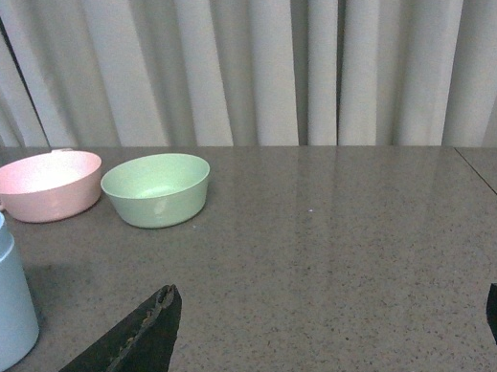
Is the blue cups at (5,294) positioned less than 20 inches from the arm's fingertips?
yes
